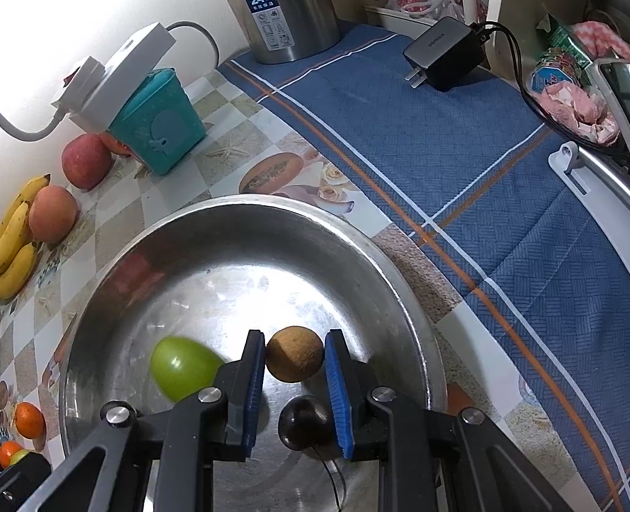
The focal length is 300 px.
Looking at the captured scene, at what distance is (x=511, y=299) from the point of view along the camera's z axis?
0.440 feet

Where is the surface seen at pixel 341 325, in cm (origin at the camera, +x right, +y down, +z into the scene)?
(1.4, 3.6, 15.1)

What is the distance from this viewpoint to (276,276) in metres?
0.175

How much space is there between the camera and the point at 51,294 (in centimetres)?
23.6

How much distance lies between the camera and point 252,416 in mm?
74

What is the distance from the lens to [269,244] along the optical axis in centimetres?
17.4

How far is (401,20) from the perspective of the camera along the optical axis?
0.336 meters

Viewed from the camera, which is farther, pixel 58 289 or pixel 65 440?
pixel 58 289

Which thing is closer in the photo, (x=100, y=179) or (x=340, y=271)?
(x=340, y=271)

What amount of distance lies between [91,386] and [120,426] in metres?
0.154

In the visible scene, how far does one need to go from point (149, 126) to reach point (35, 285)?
259mm

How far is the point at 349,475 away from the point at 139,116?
0.296 meters

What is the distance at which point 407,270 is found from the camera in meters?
0.157

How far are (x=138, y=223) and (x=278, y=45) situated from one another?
26.8 cm

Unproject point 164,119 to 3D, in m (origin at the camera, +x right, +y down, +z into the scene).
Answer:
(-0.135, -0.126, 0.231)

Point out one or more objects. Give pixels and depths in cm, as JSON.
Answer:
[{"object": "teal box", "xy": [157, 129], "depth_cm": 22.9}, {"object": "green fruit", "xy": [181, 368], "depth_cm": 12.9}, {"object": "black charger", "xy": [443, 53], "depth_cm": 19.4}, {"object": "blue cloth", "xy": [464, 159], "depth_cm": 18.4}, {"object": "steel bowl", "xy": [391, 268], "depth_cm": 12.8}, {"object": "small brown fruit", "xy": [295, 353], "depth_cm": 12.3}]

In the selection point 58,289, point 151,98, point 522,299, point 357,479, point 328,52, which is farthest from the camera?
point 328,52

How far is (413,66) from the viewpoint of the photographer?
0.228m
